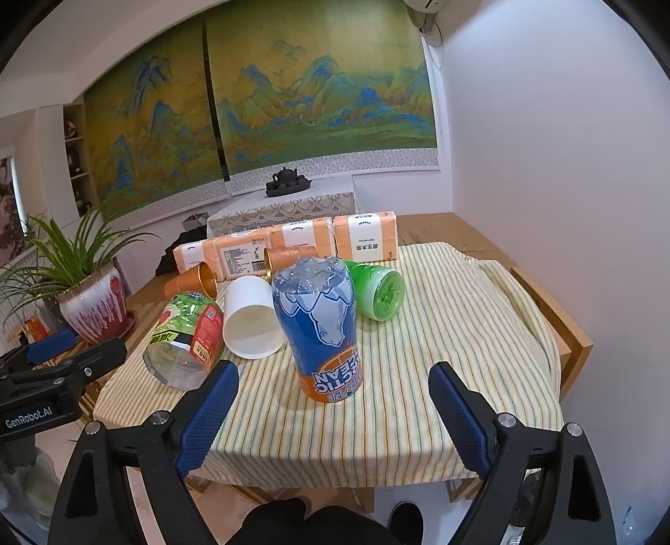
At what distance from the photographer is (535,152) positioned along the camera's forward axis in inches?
28.03

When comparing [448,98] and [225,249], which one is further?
[448,98]

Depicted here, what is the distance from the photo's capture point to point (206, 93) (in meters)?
1.405

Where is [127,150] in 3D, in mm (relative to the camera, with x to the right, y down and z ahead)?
(-1734, -1074, 1548)

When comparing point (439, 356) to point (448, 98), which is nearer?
point (439, 356)

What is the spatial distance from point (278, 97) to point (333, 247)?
1.544 metres

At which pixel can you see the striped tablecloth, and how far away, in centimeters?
(438, 336), 28.5 centimeters

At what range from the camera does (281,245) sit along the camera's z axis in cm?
47.5

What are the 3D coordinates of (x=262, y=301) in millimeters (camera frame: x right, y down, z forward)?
(-79, 31, 282)

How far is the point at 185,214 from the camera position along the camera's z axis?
1.822 meters

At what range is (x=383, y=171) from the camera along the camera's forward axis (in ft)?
5.524

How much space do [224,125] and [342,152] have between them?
0.867m

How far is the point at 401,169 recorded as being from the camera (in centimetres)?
167.1

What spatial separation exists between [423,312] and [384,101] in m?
1.643

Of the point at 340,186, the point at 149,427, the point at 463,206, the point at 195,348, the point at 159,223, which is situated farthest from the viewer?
the point at 159,223

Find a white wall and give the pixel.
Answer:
(568, 163)

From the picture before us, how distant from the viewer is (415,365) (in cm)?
25.4

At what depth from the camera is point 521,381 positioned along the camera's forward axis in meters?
0.196

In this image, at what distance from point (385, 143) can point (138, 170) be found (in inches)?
76.56
